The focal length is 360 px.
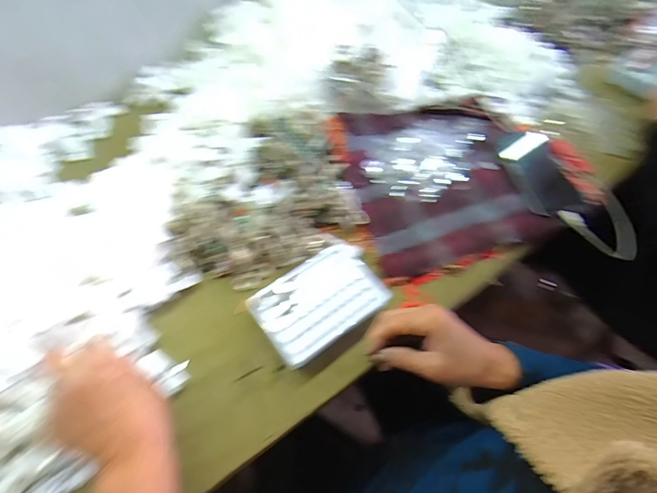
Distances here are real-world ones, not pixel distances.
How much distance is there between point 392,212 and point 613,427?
0.318 m

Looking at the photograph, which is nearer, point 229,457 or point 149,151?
point 229,457

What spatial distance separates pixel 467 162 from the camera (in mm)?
549

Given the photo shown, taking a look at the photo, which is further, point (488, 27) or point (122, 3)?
point (488, 27)

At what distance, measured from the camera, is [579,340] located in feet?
3.686

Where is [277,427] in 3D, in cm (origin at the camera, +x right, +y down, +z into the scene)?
(-5.1, 17.9, 35.2)

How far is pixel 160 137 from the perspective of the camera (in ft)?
1.857

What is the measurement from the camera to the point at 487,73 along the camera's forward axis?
2.218 feet

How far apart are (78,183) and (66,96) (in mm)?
260

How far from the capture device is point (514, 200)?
0.494m

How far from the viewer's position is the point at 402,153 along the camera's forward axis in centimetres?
54.9

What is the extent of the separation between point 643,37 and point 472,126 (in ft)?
1.843

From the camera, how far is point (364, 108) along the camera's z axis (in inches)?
23.00

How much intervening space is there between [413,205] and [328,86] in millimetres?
233

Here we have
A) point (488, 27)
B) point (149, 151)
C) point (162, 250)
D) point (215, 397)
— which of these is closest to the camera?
point (215, 397)

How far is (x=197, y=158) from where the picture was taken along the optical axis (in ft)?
1.730

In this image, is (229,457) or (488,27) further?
(488,27)

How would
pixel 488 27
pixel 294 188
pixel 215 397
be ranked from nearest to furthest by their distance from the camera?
pixel 215 397 < pixel 294 188 < pixel 488 27

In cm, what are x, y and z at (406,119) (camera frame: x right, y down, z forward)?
(12.9, -21.0, 58.7)

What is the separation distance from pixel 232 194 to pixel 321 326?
21.1 cm

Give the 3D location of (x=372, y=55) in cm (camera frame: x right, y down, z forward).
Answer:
(7.9, -34.1, 63.7)

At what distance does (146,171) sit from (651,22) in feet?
3.660

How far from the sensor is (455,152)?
561 millimetres
